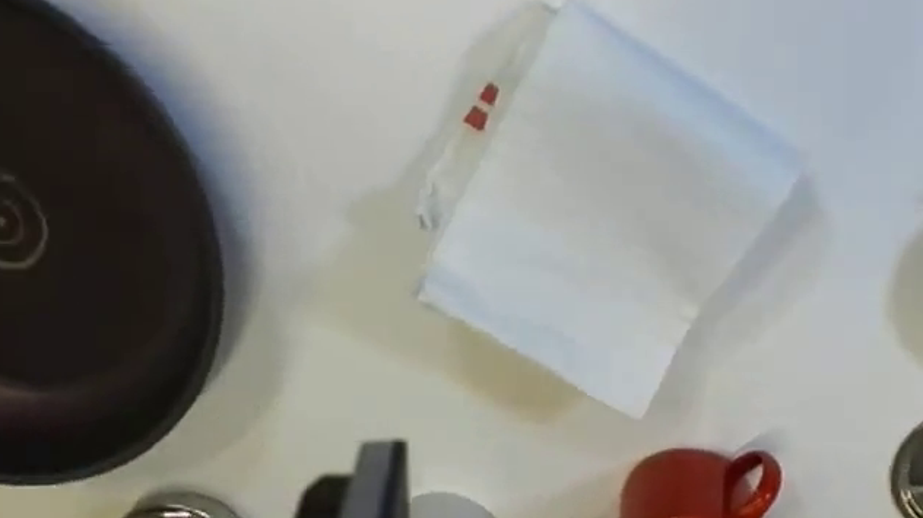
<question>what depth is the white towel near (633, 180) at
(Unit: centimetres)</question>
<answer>~54.6 centimetres.</answer>
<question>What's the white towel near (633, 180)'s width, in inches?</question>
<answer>~5.6 inches.</answer>
